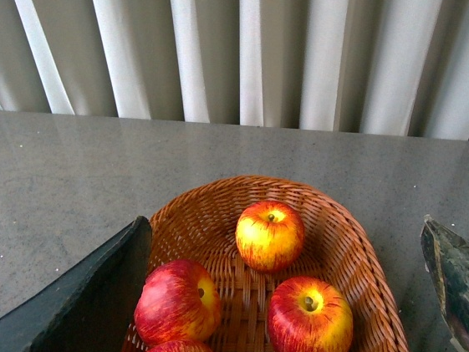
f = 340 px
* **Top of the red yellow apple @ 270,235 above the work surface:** 8.3 cm
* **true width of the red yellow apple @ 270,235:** 7.1 cm
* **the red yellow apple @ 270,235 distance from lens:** 33.1 cm
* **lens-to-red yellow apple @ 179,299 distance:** 25.6 cm
